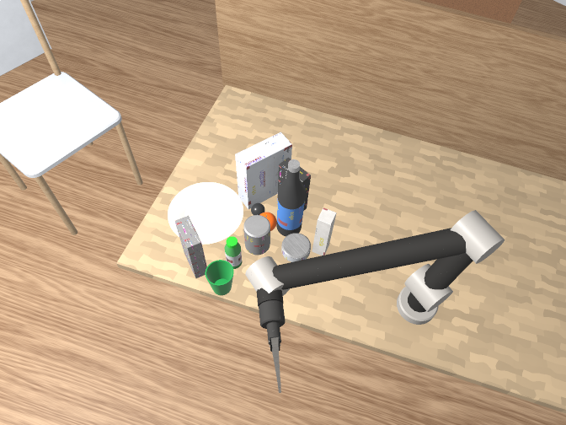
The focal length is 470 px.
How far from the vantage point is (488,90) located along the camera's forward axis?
1.410m

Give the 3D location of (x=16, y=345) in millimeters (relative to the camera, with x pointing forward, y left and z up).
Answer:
(1956, 1054, -526)

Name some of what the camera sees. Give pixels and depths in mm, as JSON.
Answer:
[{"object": "box", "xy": [323, 231], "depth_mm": 1289}, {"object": "plate", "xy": [207, 211], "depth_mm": 1468}, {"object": "bottle", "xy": [291, 201], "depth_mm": 1275}, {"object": "cup", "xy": [220, 276], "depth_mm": 1335}]

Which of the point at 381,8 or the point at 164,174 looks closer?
the point at 381,8

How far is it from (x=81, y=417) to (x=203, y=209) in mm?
982

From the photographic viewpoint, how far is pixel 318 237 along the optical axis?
1.324 m

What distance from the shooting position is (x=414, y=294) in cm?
120.8

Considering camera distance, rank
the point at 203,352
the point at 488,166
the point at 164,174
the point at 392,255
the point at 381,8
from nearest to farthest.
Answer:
the point at 392,255
the point at 381,8
the point at 488,166
the point at 203,352
the point at 164,174

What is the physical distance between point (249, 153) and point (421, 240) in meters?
0.536

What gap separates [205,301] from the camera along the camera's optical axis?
2.076 m

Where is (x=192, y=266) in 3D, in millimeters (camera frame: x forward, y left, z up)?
(1294, 242, -146)

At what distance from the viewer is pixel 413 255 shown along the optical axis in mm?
1093

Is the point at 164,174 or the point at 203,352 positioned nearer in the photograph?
the point at 203,352

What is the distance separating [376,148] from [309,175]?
1.318 ft

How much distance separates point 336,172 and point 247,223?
406 mm

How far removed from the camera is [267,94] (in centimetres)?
174.4

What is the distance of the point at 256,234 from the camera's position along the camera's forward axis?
1.305 m

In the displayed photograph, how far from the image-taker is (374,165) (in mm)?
1594
